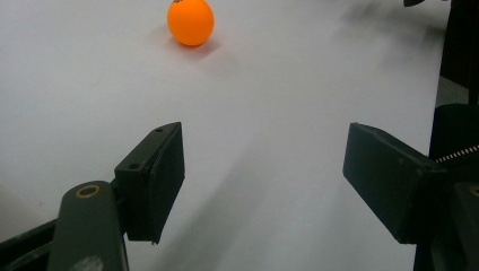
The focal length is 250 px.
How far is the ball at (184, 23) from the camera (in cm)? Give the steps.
True size ≈ 3.8 cm
Edge pixels: (167, 23), (214, 23)
Apparent size = 214 - 167 = 47 px
Depth = focal length × true size / apparent size = 250 × 3.8 / 47 = 20.2 cm
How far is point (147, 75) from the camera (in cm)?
19.5
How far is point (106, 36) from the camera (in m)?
0.215
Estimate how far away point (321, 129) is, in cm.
18.9
